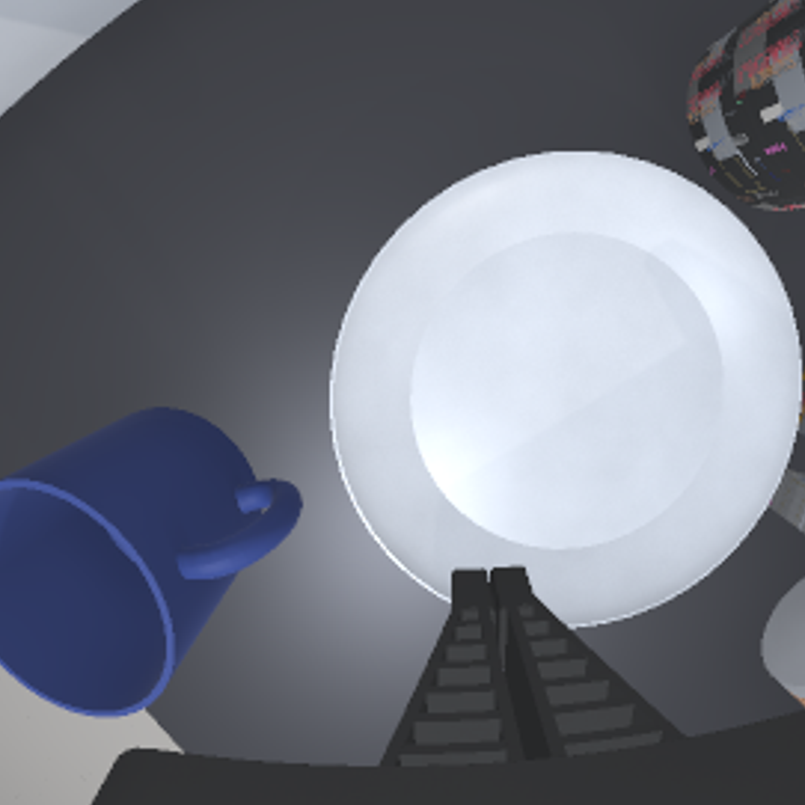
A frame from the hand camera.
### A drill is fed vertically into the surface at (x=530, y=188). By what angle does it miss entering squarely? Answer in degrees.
32

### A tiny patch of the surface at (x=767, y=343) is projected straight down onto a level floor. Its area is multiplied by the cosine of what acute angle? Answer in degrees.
33

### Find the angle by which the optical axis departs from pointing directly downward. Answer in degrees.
12

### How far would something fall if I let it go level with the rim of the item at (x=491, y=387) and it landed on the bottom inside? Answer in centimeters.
1.7

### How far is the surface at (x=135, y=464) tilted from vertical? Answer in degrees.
0

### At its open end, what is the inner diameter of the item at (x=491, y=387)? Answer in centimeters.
17.6

